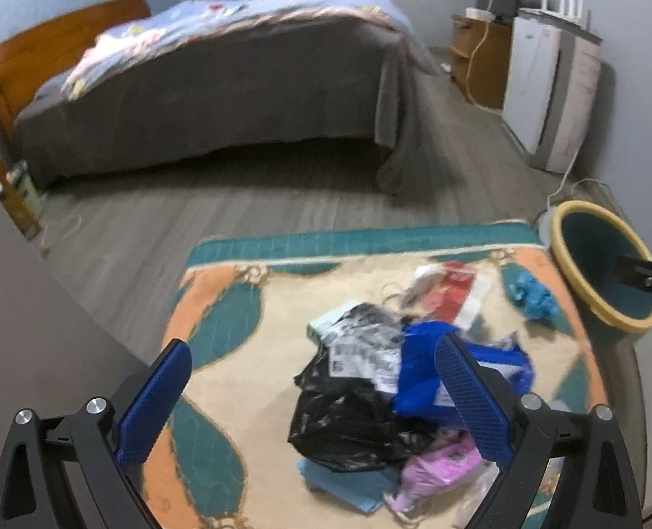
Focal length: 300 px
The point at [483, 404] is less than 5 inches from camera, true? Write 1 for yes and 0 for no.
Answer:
1
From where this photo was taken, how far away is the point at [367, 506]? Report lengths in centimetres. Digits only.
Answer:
19.1
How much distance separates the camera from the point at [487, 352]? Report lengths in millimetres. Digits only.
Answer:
217
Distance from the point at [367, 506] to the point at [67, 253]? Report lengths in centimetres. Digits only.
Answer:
114.0
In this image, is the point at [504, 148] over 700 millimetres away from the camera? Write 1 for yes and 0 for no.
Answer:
1
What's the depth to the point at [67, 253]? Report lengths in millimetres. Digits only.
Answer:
788
